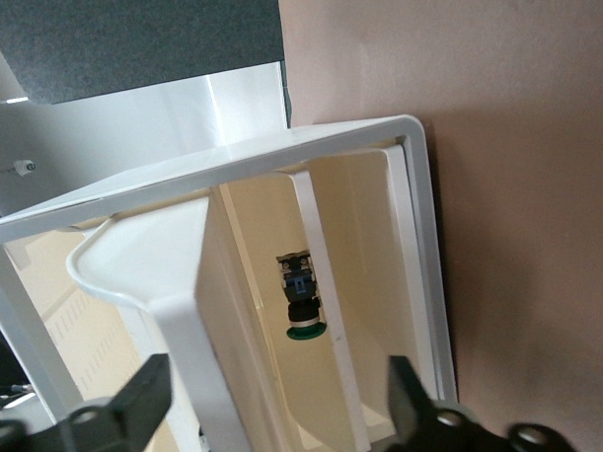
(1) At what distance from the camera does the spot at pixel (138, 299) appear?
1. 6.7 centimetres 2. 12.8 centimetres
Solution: 2.
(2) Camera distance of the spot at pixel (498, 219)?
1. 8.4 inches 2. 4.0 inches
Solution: 1.
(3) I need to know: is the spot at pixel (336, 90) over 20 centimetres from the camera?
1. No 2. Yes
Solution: 2.
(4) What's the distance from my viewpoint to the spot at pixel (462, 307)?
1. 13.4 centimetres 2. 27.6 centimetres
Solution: 2.
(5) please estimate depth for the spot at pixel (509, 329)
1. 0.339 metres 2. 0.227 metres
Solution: 2.
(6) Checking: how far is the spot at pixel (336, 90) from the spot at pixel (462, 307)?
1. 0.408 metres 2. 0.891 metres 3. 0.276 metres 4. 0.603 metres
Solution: 3.
